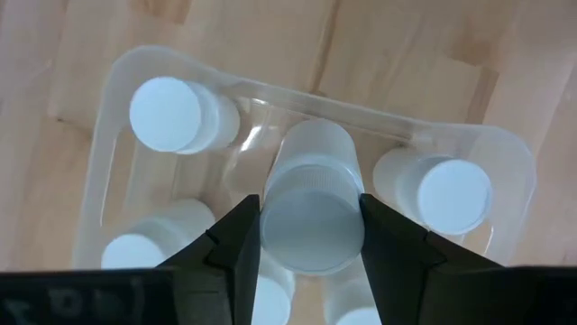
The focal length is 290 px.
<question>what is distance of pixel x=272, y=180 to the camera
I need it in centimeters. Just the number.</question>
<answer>10.6</answer>
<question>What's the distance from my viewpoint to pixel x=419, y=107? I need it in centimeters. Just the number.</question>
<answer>20.4</answer>
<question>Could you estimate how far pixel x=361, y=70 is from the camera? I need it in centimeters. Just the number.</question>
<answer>20.4</answer>
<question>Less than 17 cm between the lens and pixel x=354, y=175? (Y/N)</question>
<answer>Y.</answer>
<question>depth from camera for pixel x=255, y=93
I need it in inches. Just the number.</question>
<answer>8.3</answer>
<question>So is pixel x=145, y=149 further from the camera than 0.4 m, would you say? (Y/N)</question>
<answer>N.</answer>
